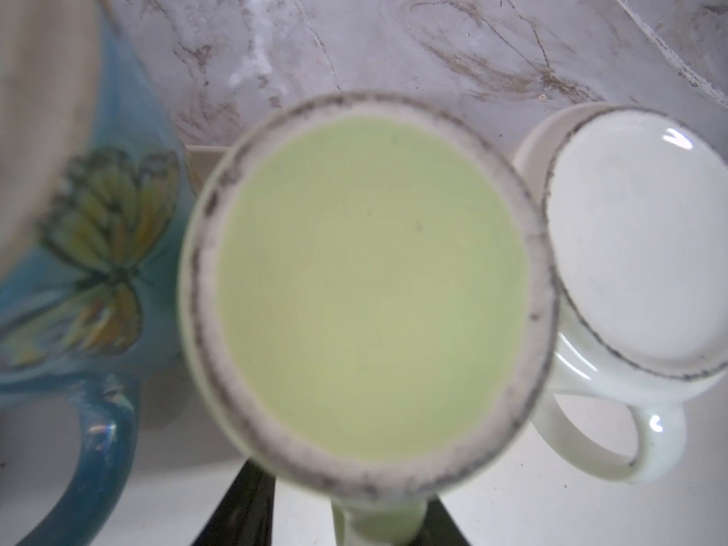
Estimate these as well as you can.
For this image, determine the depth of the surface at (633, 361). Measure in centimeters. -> 7.8 centimeters.
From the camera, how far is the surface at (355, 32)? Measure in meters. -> Approximately 0.180 meters.
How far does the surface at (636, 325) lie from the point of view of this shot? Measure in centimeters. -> 8.1 centimeters or so.
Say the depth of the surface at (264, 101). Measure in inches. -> The surface at (264, 101) sits about 6.2 inches away.
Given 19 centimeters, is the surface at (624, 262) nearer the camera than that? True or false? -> true
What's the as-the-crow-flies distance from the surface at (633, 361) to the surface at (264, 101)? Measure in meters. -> Somewhere around 0.174 meters.
